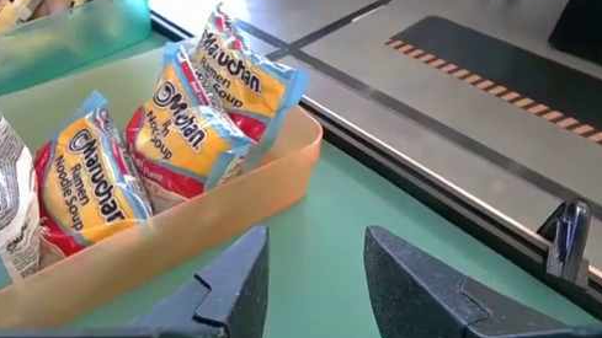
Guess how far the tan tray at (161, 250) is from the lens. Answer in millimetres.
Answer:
I'd say 258 mm.
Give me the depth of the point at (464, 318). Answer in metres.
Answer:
0.062 m.
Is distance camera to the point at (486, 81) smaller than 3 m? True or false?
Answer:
True
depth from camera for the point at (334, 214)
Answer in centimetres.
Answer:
32.2 cm, roughly.
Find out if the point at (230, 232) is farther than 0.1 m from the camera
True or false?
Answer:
True
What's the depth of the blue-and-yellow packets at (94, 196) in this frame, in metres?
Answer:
About 0.265 m from the camera.
